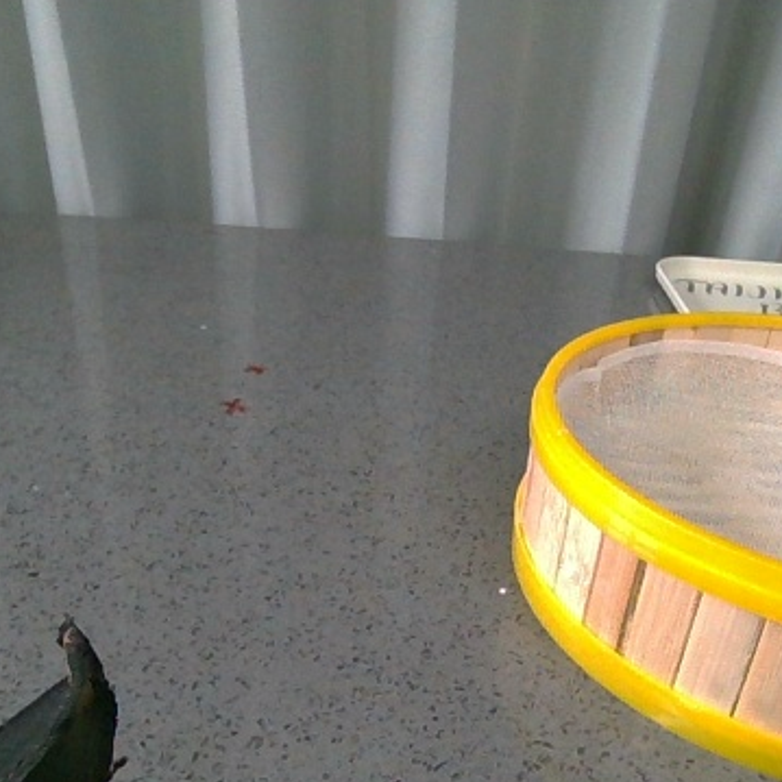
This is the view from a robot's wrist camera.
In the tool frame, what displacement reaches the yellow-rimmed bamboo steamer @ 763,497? Right 5.2 inches, down 3.5 inches and forward 8.2 inches
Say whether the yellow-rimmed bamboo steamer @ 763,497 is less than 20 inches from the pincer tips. Yes
